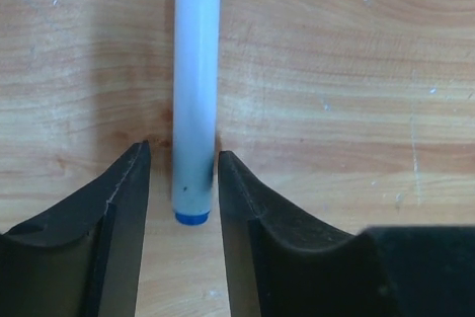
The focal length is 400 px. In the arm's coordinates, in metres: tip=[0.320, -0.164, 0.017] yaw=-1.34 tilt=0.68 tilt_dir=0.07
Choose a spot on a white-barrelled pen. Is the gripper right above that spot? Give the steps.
White-barrelled pen: pixel (196, 42)
Where the gripper would land: (181, 155)
Gap right in the image: about 0.003 m
Gap up in the image: about 0.042 m
Image right, in the arm's axes = (cos(yaw), sin(yaw)) = (cos(-1.34), sin(-1.34)) = (0.229, -0.973)
Image up, in the arm's axes = (-sin(yaw), cos(yaw)) = (0.973, 0.229)
Move = gap right * image right + gap up * image up = 0.003 * (0.229, -0.973) + 0.042 * (0.973, 0.229) = (0.042, 0.007) m
Goal = tip + move = (0.320, -0.164) + (0.042, 0.007) = (0.362, -0.157) m
Length of the move = sqrt(0.042^2 + 0.007^2) = 0.043 m
Lined up (within 0.02 m)? 0.043 >= 0.02, so no
